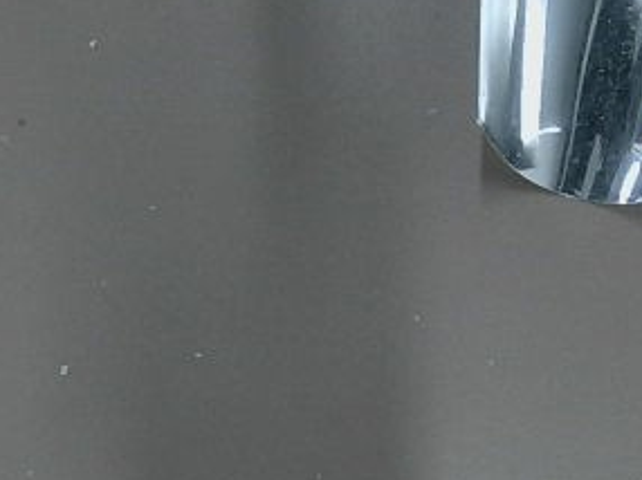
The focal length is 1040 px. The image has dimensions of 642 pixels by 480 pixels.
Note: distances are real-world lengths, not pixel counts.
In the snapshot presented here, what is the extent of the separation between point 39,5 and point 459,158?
141mm

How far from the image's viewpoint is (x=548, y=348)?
12.32 inches

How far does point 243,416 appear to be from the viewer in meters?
0.329

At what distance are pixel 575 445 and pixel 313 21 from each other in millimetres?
155

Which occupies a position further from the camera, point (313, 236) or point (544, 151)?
point (313, 236)

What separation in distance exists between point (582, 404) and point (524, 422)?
0.062 ft

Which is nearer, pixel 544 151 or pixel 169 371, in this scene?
pixel 544 151

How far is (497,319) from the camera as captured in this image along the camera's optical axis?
0.316 meters

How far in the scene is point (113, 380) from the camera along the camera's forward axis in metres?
0.337

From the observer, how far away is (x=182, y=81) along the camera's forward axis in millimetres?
335

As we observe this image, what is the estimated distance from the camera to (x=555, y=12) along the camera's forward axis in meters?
0.294

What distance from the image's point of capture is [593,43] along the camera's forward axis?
0.293 m

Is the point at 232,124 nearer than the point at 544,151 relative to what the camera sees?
No

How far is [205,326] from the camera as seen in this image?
1.089 feet

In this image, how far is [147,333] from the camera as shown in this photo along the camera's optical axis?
335mm

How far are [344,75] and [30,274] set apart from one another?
0.118 m

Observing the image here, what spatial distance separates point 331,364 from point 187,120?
0.089 m

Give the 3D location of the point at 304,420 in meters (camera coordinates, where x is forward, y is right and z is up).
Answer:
(0.326, -0.005, -0.057)

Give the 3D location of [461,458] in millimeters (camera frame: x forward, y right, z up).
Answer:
(317, 43, -68)

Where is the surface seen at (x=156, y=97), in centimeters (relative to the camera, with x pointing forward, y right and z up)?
(33.6, -5.1, 4.5)
